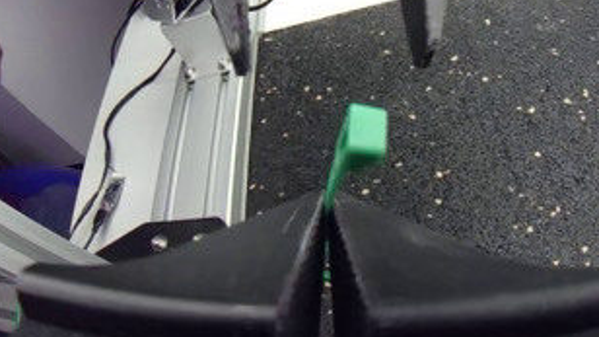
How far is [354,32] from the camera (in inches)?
19.38

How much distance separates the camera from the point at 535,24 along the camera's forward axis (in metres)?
0.392

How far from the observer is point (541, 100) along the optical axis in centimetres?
35.1

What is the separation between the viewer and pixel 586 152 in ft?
1.013

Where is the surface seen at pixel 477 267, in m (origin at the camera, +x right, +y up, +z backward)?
(0.022, -0.013, -0.051)

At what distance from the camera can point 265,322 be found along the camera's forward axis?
4.1 cm

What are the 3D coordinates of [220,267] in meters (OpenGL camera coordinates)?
(-0.010, -0.013, -0.056)

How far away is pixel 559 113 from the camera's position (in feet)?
1.105

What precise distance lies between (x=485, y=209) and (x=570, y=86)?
0.471 ft

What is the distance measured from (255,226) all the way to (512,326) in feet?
0.160

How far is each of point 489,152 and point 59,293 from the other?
0.363m

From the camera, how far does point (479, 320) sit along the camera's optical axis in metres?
0.039

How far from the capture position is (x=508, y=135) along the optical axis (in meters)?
0.351

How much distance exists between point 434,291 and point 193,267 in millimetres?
29
